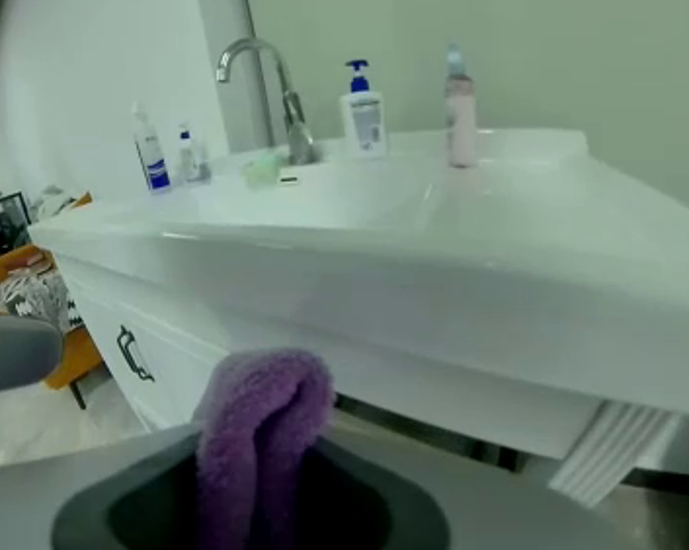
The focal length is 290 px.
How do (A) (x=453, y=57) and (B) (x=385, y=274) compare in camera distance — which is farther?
(A) (x=453, y=57)

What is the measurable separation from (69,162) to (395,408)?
1976mm

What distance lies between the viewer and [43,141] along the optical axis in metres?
1.203

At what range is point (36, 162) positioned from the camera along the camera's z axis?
1405 millimetres

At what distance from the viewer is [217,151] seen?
0.726m

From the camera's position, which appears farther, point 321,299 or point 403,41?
point 403,41

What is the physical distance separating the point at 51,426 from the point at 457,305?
150.5 cm

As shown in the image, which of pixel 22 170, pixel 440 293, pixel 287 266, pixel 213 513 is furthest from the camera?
pixel 22 170

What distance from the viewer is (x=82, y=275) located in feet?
1.358

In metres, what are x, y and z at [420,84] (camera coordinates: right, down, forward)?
(0.199, -0.441, 0.645)

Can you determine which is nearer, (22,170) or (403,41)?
(403,41)

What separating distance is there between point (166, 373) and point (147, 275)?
0.916 feet

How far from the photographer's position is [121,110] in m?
0.793

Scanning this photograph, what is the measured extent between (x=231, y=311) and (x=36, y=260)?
2329mm

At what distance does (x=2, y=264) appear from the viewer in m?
1.209

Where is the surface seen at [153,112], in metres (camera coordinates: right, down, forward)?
(-0.589, -0.544, 0.743)

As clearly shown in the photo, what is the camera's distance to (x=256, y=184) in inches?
22.44

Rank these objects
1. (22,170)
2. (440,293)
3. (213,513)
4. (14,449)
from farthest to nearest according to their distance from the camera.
(22,170) → (14,449) → (440,293) → (213,513)

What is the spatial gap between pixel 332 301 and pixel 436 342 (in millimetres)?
48

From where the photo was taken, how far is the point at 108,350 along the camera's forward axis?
1.829 ft

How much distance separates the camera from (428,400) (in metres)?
0.190

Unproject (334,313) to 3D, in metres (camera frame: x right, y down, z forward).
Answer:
(-0.004, 0.018, 0.141)

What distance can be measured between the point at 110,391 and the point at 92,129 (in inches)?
47.28
